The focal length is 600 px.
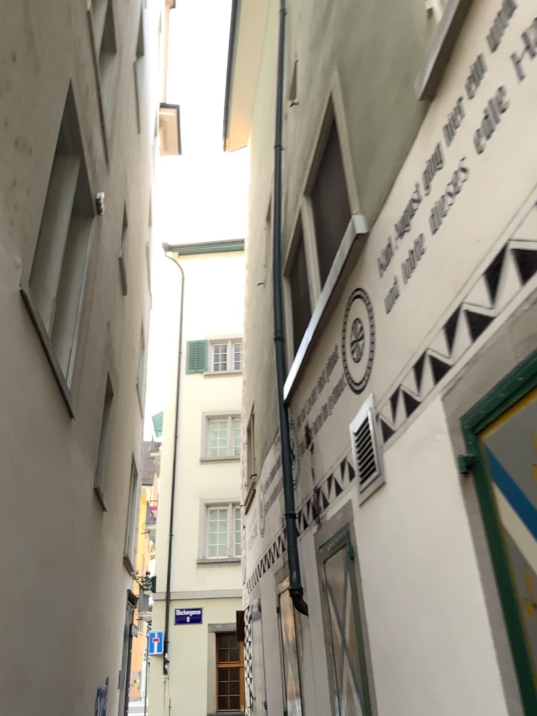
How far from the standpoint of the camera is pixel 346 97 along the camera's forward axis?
4008 mm

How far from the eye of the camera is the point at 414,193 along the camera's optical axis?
9.99 feet

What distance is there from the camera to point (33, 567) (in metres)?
4.02

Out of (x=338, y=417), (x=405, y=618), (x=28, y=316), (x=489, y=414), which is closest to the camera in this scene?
(x=489, y=414)

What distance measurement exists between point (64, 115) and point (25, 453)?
8.06 ft

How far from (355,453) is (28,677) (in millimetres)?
2572

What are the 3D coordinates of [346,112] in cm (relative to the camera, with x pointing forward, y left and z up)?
(400, -51, 163)

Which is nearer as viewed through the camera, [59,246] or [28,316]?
[28,316]

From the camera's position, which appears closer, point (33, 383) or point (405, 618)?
point (405, 618)

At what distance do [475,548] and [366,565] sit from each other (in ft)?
5.04

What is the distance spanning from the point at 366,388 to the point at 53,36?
2.98 meters

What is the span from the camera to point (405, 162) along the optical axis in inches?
123

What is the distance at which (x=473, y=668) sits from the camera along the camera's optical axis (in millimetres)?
2352

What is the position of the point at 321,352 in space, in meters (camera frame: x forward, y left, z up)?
(4.93, -0.43, 0.03)

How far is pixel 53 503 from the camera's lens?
4512 mm

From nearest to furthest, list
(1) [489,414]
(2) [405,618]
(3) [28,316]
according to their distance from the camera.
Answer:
(1) [489,414] < (2) [405,618] < (3) [28,316]

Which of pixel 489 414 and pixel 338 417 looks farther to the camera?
pixel 338 417

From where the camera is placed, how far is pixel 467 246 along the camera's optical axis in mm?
2430

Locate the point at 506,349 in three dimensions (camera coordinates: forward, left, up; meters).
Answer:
(2.12, -0.84, 0.02)

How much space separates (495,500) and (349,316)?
7.02 feet

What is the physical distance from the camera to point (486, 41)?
231 centimetres

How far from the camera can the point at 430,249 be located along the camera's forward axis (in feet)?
9.22

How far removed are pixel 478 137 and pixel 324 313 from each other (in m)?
2.55
